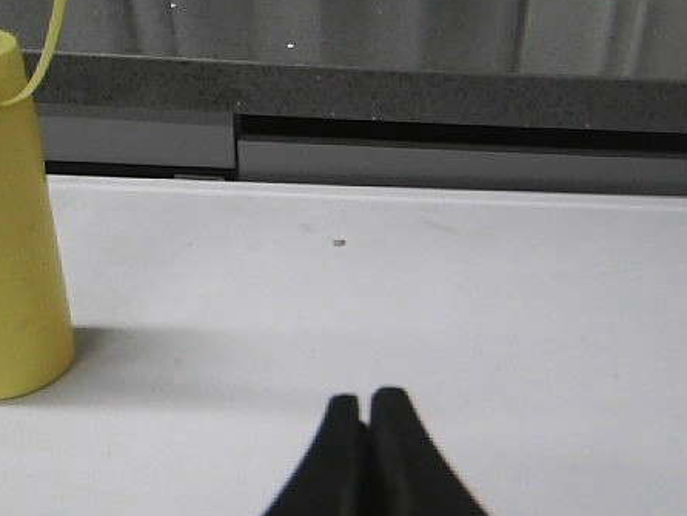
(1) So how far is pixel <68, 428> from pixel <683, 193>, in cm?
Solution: 48.5
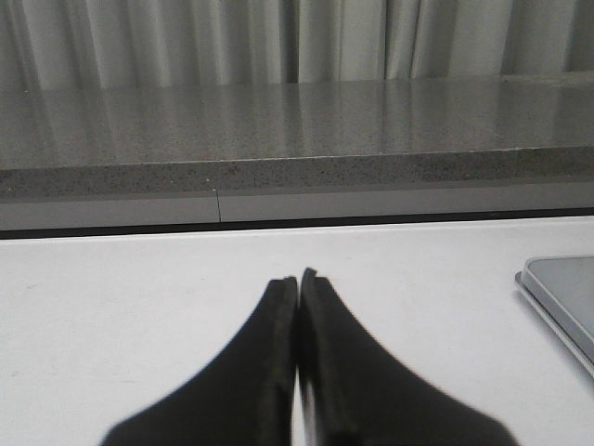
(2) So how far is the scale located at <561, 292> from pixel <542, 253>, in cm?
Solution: 14.6
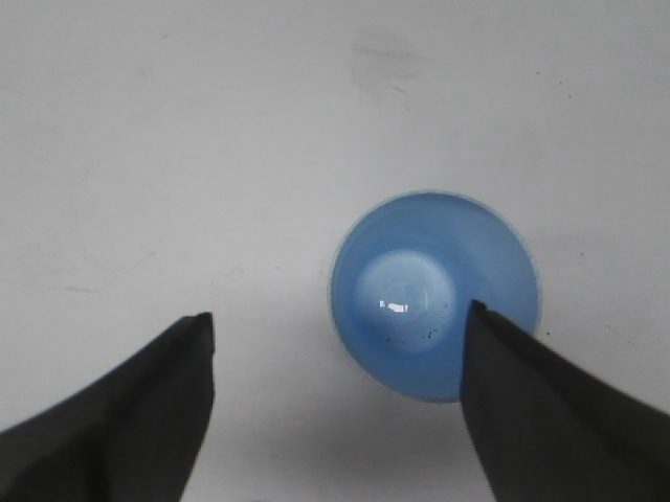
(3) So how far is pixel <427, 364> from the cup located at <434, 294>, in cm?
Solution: 3.8
